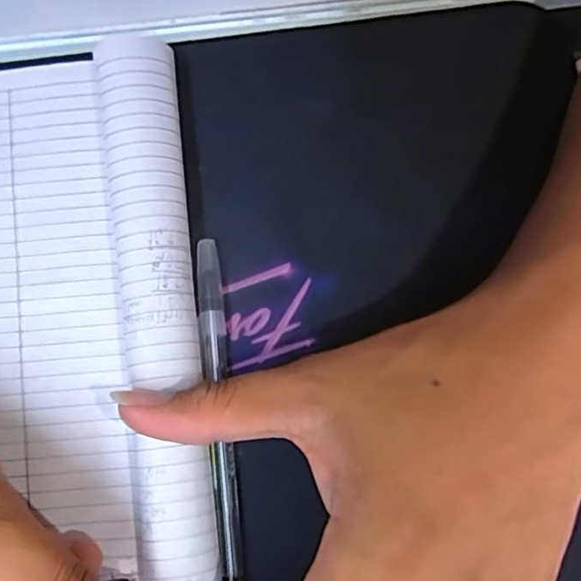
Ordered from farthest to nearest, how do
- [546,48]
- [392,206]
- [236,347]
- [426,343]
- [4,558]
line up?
1. [546,48]
2. [392,206]
3. [236,347]
4. [426,343]
5. [4,558]

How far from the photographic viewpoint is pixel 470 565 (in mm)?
169

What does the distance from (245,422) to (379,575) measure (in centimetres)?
5.7

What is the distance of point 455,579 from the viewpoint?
0.548ft

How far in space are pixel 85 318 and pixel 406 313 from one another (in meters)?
0.131

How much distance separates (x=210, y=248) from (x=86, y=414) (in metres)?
0.084

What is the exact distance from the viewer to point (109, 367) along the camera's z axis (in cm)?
21.8

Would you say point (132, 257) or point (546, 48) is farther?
point (546, 48)

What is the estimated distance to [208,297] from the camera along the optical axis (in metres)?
0.237

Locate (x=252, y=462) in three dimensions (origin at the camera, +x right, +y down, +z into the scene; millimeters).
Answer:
(-15, 66, 223)

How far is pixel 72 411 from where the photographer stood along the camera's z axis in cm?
21.2

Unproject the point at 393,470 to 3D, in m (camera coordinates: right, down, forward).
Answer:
(0.028, 0.052, 0.175)

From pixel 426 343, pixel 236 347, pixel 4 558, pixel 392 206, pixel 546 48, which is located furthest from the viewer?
pixel 546 48

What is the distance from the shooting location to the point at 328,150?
27.2 cm

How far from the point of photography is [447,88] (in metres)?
0.281

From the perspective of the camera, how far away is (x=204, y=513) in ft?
0.668

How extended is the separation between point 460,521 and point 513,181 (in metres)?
0.164

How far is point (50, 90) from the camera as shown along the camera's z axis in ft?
0.787

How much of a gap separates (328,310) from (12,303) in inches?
5.06

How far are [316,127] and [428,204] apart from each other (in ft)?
0.193

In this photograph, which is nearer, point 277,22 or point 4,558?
point 4,558

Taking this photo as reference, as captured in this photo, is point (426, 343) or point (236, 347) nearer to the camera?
point (426, 343)

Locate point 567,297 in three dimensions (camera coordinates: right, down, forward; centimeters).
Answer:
(8.2, 0.3, 20.4)
